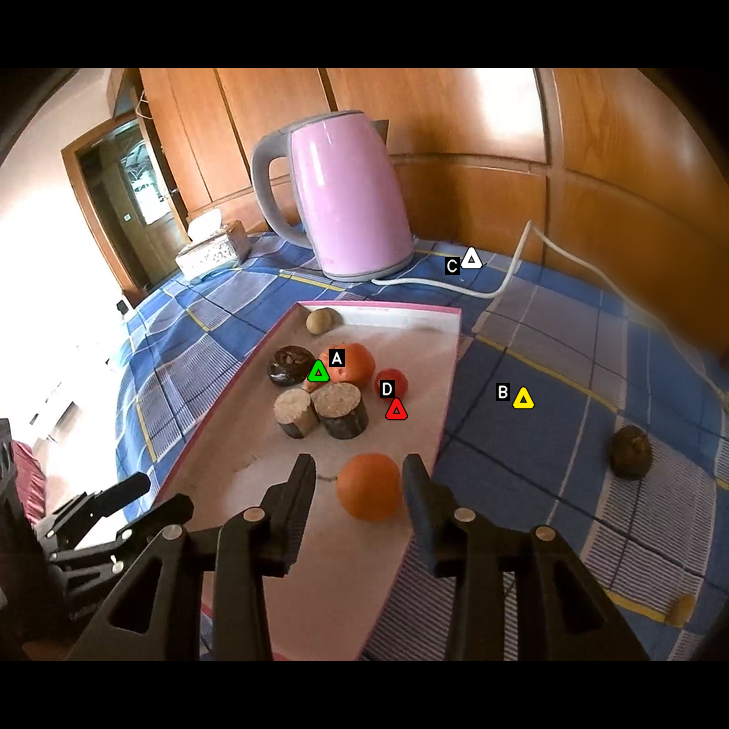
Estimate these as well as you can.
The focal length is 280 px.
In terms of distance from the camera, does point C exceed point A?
yes

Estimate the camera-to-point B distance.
20.4 centimeters

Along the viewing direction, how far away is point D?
21.7 centimeters

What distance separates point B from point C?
25.0 centimeters

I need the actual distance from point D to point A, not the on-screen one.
7.6 centimeters

